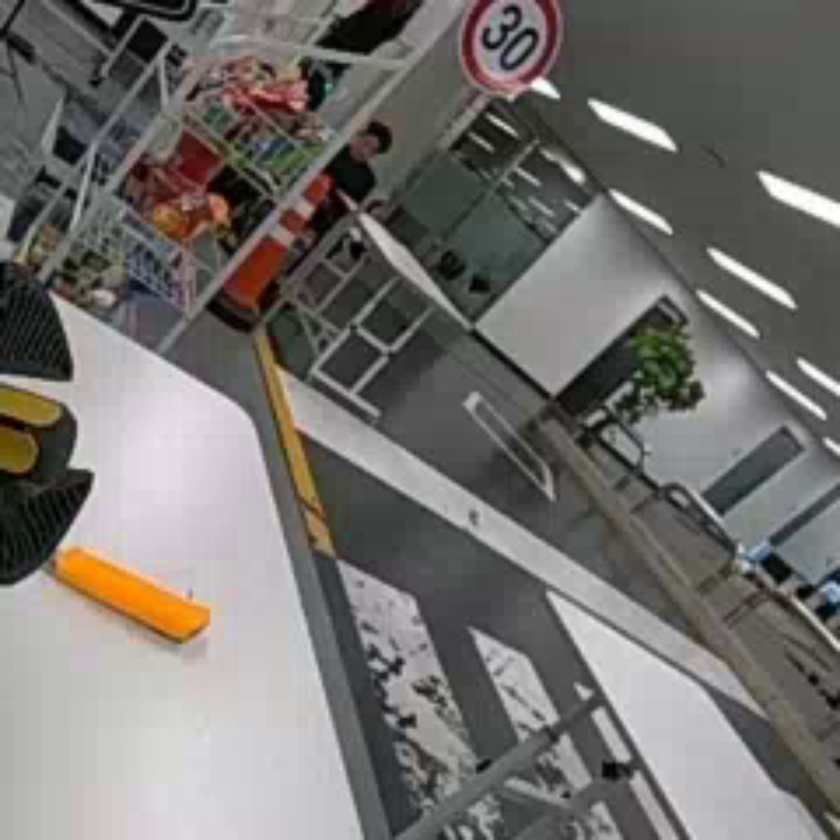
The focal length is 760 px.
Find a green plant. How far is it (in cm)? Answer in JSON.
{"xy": [666, 390], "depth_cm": 695.4}
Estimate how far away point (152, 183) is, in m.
1.650
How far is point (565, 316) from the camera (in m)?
6.982
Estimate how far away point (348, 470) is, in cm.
328.2
